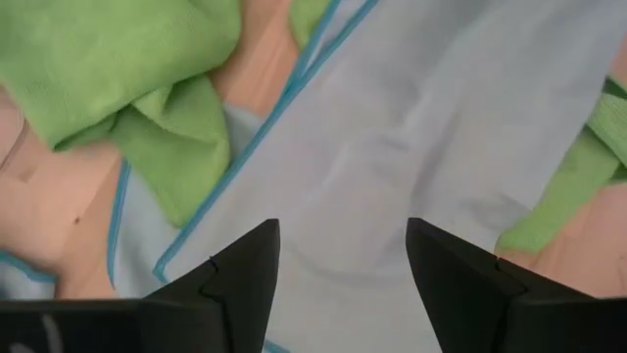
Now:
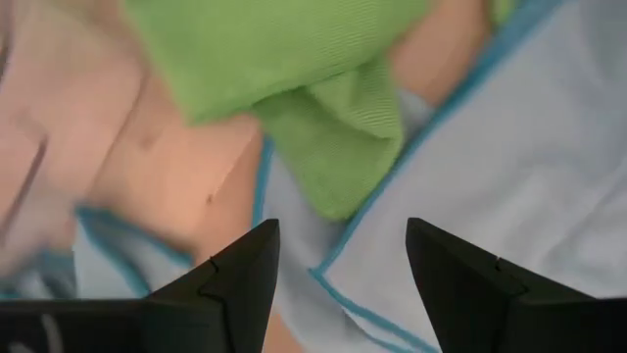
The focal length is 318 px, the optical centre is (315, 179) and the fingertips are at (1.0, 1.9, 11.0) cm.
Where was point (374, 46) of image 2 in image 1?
[185, 65]
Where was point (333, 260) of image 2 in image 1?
[169, 259]
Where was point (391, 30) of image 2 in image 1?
[199, 54]
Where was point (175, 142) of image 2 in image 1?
[49, 173]
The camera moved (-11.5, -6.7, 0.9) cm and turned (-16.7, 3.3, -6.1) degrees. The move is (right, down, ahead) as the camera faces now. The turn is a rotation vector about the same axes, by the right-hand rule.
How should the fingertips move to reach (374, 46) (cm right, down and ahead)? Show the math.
In image 1: (185, 65)
Lens distortion: small
Corrected for the turn = (185, 65) rotated by (16.7, -3.3, 6.1) degrees = (158, -79)
Disparity in x = 158 - 374 = -216 px
Pixels from centre = 158 - 315 = -157 px
Depth = (focal length * move right - pixels from centre * move ahead) / disparity = (318 * (-11.5) - (-157) * 0.9) / (-216) = (-3657 - (-141.3)) / (-216) = -3515.7 / (-216) = 16.3 cm
Right of the camera = (x - centre x) * depth / focal length = (374 - 315) * 16.3 / 318 = 3.0 cm
Down from the camera = (y - centre y) * depth / focal length = (46 - 179) * 16.3 / 318 = -6.8 cm
Offset = (right, down, depth) - fingertips = (3.0, -6.8, 16.3) - (1.0, 1.9, 11.0) = (2.0, -8.7, 5.3) cm
Is that point where the fingertips would close? no
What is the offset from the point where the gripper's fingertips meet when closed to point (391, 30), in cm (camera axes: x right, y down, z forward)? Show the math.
In image 1: (199, 54)
Lens distortion: small
Corrected for the turn = (199, 54) rotated by (16.7, -3.3, 6.1) degrees = (176, -93)
Disparity in x = 176 - 391 = -215 px
Pixels from centre = 176 - 315 = -139 px
Depth = (focal length * move right - pixels from centre * move ahead) / disparity = (318 * (-11.5) - (-139) * 0.9) / (-215) = (-3657 - (-125.1)) / (-215) = -3531.9 / (-215) = 16.4 cm
Right of the camera = (x - centre x) * depth / focal length = (391 - 315) * 16.4 / 318 = 3.9 cm
Down from the camera = (y - centre y) * depth / focal length = (30 - 179) * 16.4 / 318 = -7.7 cm
Offset = (right, down, depth) - fingertips = (3.9, -7.7, 16.4) - (1.0, 1.9, 11.0) = (2.9, -9.6, 5.4) cm
Is that point where the fingertips would close? no
